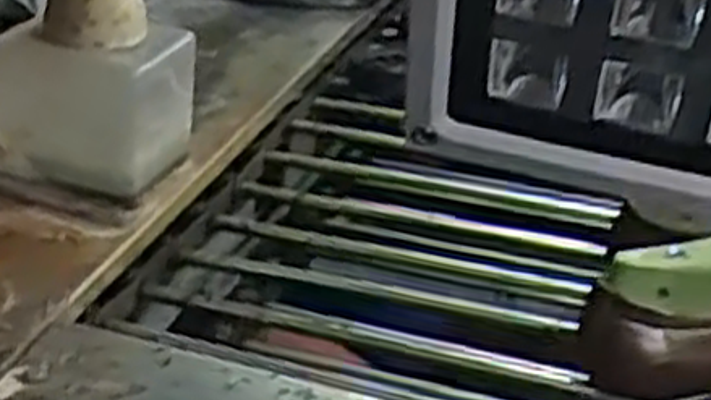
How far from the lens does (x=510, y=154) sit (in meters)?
0.33

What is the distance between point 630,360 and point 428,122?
492 mm

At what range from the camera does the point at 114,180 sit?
2.699 feet

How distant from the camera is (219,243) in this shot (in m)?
0.96

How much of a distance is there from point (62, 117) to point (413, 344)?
30.7 cm

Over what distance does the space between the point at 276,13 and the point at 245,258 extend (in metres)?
0.54

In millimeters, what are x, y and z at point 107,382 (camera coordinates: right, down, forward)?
(-136, 101, 647)

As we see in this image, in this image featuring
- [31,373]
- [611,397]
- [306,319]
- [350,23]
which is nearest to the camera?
[31,373]

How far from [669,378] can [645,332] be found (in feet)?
0.16

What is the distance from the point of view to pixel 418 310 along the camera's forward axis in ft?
2.94

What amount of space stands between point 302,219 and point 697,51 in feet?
2.41

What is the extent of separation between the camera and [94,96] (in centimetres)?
80.0

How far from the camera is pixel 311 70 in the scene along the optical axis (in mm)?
1298

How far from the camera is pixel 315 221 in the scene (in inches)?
39.85

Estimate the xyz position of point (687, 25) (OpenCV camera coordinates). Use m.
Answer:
(0.076, -0.040, 0.287)

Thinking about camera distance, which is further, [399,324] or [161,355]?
[399,324]

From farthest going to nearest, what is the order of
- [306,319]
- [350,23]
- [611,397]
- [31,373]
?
[350,23]
[306,319]
[611,397]
[31,373]

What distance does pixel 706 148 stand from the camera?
0.31m

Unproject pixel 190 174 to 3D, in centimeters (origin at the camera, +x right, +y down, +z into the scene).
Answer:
(-12.4, -2.0, 89.5)

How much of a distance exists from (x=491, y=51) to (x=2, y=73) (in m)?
0.60

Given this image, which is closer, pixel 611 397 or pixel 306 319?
pixel 611 397

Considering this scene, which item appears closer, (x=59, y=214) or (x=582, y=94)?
(x=582, y=94)

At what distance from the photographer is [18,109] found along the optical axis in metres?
0.83
